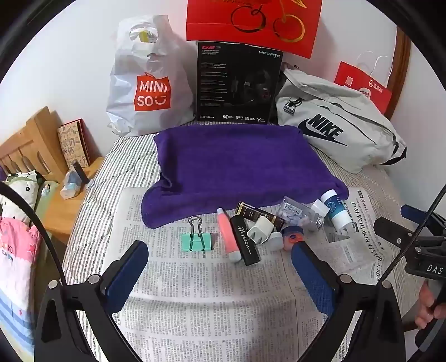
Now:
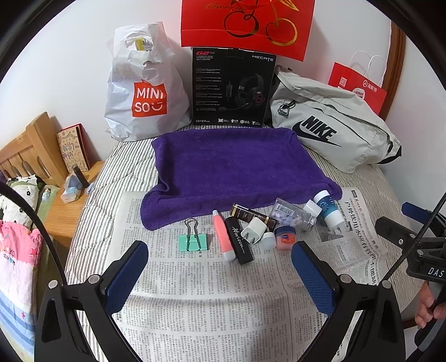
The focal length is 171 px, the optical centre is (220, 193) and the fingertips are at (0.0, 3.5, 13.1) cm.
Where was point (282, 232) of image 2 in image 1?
[290, 233]
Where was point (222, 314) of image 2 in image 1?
[226, 318]
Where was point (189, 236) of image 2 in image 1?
[193, 235]
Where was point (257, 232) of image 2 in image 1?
[264, 232]
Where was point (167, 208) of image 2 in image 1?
[169, 205]
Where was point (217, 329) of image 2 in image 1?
[221, 334]
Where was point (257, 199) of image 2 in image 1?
[263, 198]
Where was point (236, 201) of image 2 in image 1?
[242, 199]
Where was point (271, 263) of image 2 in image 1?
[278, 264]
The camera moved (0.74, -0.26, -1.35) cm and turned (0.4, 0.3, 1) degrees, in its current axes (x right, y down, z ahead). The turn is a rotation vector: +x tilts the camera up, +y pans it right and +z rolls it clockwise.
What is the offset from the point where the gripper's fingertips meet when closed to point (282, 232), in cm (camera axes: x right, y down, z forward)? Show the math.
Same point in image 1: (290, 233)
Lens distortion: small
Corrected for the turn = (290, 233) rotated by (-0.4, -0.3, -1) degrees = (290, 233)
Parallax in x = 290 - 282 = 8 px, too small to triangulate
Depth by eye ≈ 24.8 cm
Right of the camera ≈ 9.6 cm
Down from the camera ≈ 6.1 cm
From the fingertips = (right, down, depth) - fingertips = (9.6, 6.1, 24.8) - (0.0, 3.5, 13.1) = (9.6, 2.6, 11.7) cm
If I closed now, would that point be between the fingertips? no
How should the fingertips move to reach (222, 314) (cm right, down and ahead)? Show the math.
Same point in image 1: (226, 318)
Lens distortion: too large to triangulate
Depth by eye ≈ 17.9 cm
Right of the camera ≈ 0.2 cm
Down from the camera ≈ 15.5 cm
From the fingertips = (right, down, depth) - fingertips = (0.2, 15.5, 17.9) - (0.0, 3.5, 13.1) = (0.2, 12.0, 4.8) cm
If I closed now, would that point be between the fingertips? no
